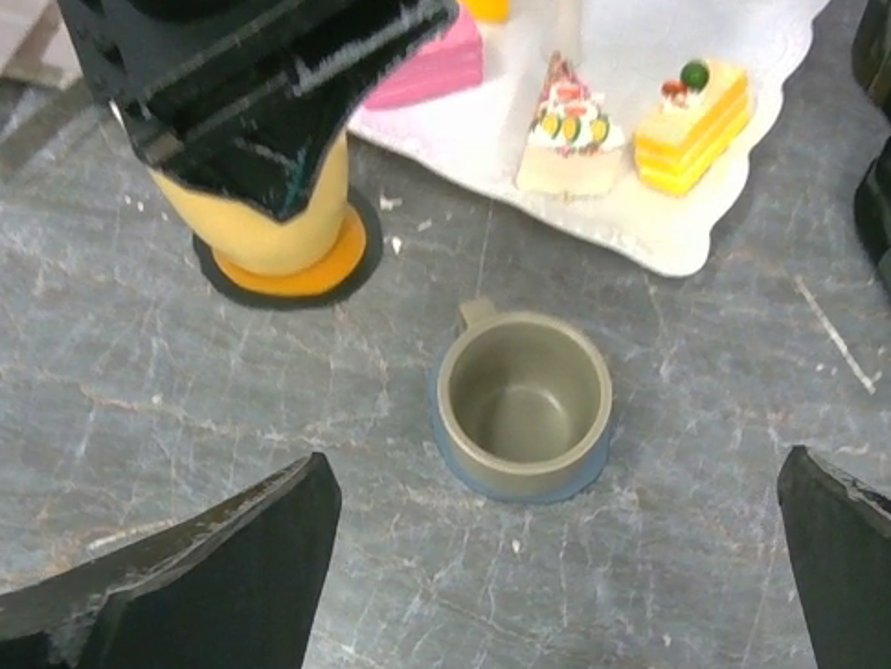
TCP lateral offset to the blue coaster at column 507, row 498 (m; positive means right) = -0.02
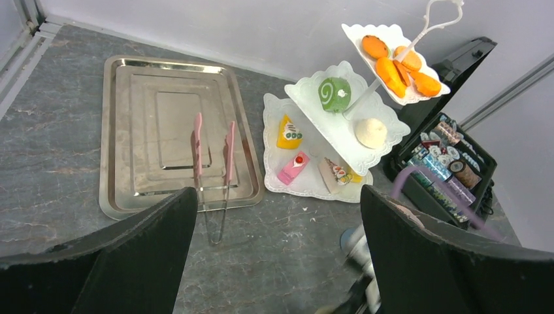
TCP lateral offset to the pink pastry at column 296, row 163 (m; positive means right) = 0.03
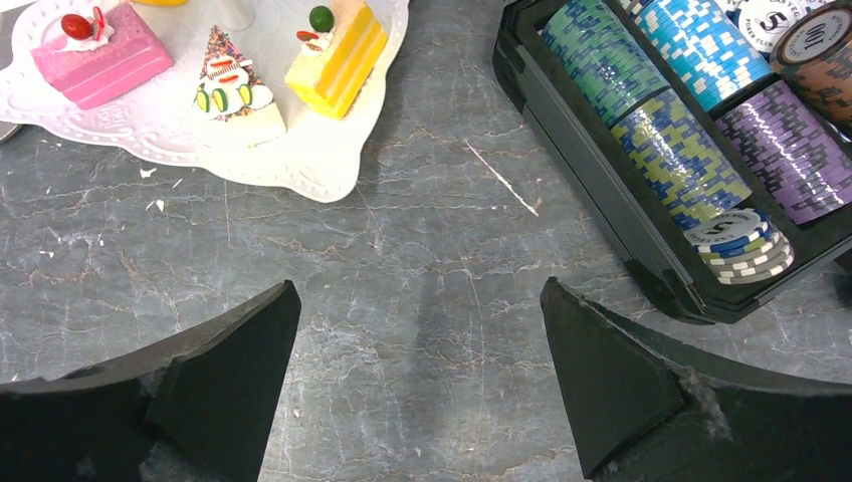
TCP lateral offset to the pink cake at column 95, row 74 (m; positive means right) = -0.20
